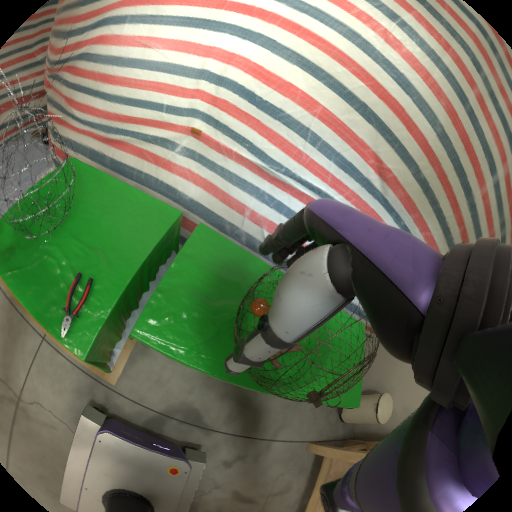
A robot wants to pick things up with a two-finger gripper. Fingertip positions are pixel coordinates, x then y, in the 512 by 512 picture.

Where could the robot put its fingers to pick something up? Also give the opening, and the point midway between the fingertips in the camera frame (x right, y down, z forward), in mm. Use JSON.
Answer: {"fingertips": [[63, 294], [85, 310]], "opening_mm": 88, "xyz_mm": [-524, 134, 390]}

